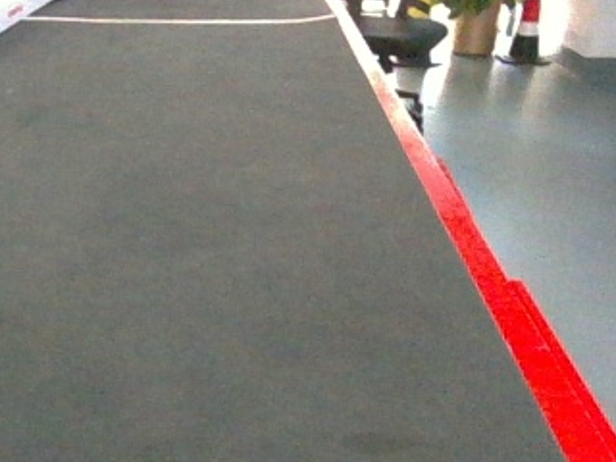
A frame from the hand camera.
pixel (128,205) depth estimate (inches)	28.2
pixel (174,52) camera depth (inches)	49.2
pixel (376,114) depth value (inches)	39.5
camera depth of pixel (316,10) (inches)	63.5
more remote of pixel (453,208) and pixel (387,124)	pixel (387,124)
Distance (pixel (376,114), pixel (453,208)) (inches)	11.3
